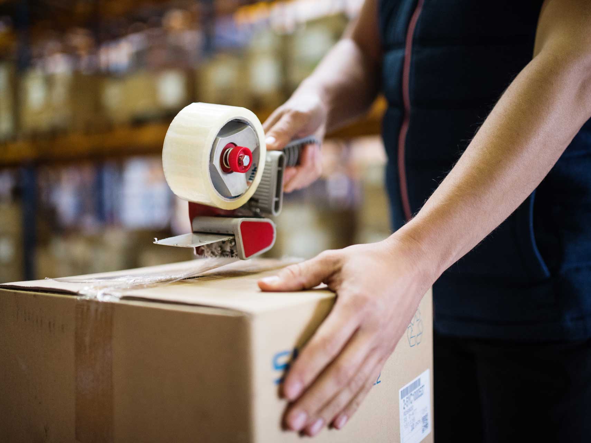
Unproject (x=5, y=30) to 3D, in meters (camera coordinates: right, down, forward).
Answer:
(-2.65, -1.75, 4.44)

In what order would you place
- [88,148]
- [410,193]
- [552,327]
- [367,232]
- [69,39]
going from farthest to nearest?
[69,39] → [88,148] → [367,232] → [410,193] → [552,327]

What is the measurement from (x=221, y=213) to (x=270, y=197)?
9 centimetres

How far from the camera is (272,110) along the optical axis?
2.20m

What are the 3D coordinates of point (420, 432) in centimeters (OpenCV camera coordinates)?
(18, 30, 68)

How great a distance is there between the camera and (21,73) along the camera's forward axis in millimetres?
3374

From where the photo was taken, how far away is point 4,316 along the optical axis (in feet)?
2.03

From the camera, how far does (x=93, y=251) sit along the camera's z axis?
3.18 meters

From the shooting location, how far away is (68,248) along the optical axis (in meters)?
3.32

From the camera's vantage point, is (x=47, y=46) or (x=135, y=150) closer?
(x=135, y=150)

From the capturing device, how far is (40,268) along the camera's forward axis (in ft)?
11.6

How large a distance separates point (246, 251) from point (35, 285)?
0.27m

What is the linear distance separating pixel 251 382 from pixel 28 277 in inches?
147

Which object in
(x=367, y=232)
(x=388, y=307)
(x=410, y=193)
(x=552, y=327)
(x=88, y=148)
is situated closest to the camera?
(x=388, y=307)

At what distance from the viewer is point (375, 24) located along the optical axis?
1.09 metres

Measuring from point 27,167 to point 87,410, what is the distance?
3445 mm

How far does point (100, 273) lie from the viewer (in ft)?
2.42

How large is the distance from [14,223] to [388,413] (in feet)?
12.7

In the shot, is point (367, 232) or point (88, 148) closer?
point (367, 232)

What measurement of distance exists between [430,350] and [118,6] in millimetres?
3250

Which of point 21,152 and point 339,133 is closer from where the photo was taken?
point 339,133

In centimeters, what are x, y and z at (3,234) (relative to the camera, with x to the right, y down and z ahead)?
(-225, 10, 375)

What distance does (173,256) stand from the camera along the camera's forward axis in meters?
2.67
